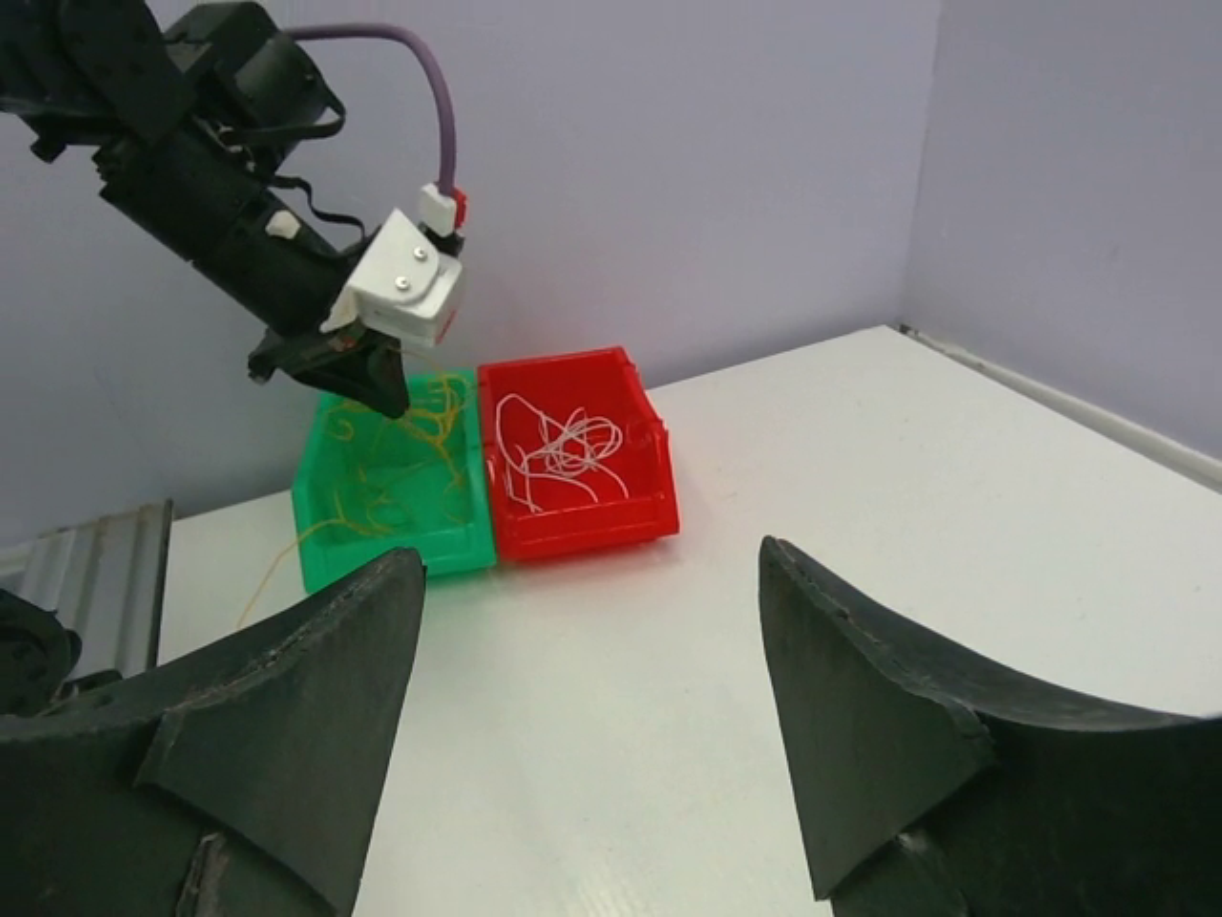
How wide does the hand have to open to take the red plastic bin seen at (600, 381) (mm)? Tell me briefly.
118 millimeters or so.
Let me know the depth of the red plastic bin seen at (600, 381). Report lengths in mm. Tell me briefly.
Depth: 605 millimeters.
Depth estimate for the green plastic bin seen at (367, 472), please. Report lengths in mm. Tell me briefly.
Depth: 602 millimeters.
